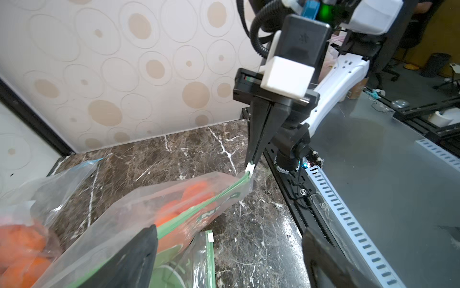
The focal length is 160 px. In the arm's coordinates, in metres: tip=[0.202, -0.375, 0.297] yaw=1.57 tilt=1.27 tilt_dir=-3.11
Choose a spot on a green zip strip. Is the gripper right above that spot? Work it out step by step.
Green zip strip: pixel (209, 245)
Where the gripper would land: below the image
Offset right in the image ≈ -0.073 m
Offset up in the image ≈ 0.073 m
Image right, in the arm's axes = (cos(yaw), sin(yaw)) = (cos(1.57), sin(1.57)) = (0.001, 1.000)
Image up, in the arm's axes = (-sin(yaw), cos(yaw)) = (-1.000, 0.001)
Move = offset right × image right + offset up × image up = -0.073 × (0.001, 1.000) + 0.073 × (-1.000, 0.001) = (-0.073, -0.073) m
Goal = tip + move = (0.202, -0.375) + (-0.073, -0.073) = (0.129, -0.448) m
Length of the move = √((-0.073)² + (-0.073)²) = 0.103 m
Lined up (within 0.02 m)? 0.103 ≥ 0.02, so no
